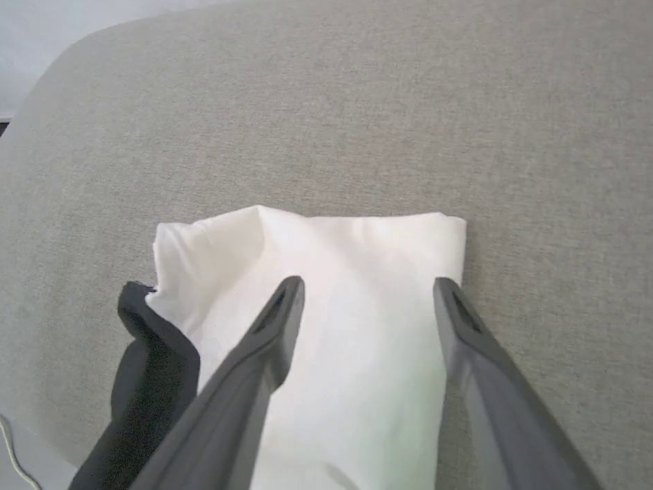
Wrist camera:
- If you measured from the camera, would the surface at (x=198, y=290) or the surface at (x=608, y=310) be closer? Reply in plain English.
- Should be the surface at (x=608, y=310).
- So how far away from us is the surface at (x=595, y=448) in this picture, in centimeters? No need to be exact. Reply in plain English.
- That's 13 cm.
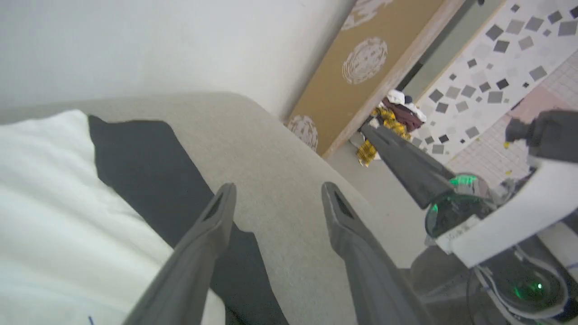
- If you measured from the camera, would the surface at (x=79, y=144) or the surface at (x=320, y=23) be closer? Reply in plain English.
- Should be the surface at (x=79, y=144).
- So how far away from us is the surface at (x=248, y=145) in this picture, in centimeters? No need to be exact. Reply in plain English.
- That's 38 cm.
